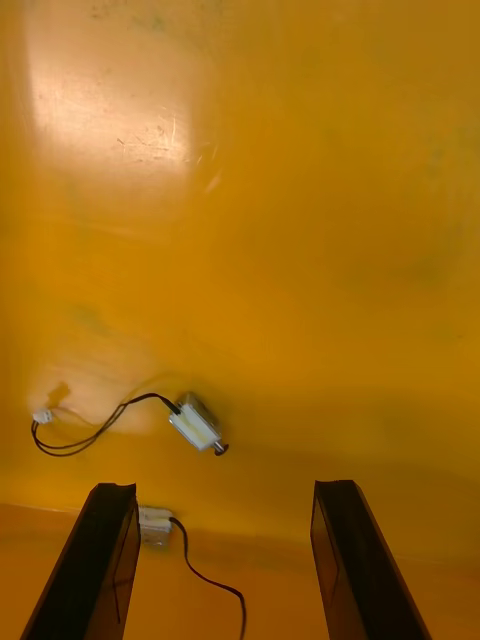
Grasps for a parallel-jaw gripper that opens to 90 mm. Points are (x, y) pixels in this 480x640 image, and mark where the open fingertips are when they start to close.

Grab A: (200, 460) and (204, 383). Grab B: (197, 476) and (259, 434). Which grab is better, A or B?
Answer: A

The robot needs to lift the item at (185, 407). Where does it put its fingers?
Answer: [[162, 438], [228, 396]]

